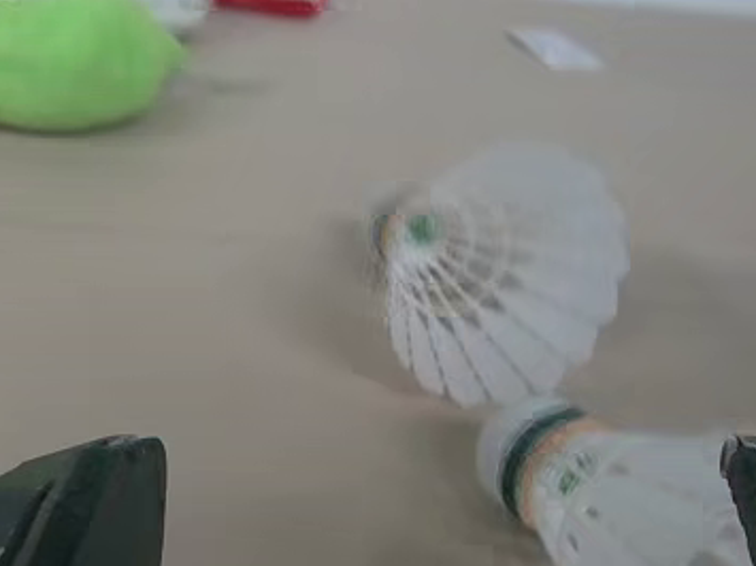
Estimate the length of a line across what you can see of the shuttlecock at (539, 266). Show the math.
True size: about 6.9 cm
Endpoints: (387, 296), (627, 250)
Size in the image = sqrt((627 - 387)^2 + (296 - 250)^2) = 244 px
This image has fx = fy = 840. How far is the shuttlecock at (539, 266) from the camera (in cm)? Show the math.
Distance from the camera = focal length * true size / size in the image = 840 * 6.9 / 244 = 23.8 cm
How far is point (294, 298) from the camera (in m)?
0.26
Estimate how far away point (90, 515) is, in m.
0.07
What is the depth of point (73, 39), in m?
0.31
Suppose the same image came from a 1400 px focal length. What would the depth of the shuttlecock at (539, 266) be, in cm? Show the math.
Distance from the camera = focal length * true size / size in the image = 1400 * 6.9 / 244 = 39.6 cm
